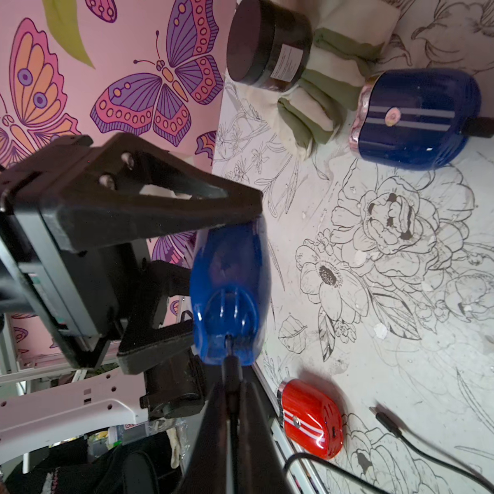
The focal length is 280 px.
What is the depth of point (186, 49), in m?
0.502
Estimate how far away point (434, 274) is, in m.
0.189
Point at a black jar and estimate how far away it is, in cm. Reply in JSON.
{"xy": [270, 36], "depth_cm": 25.2}
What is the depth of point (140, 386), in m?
0.361
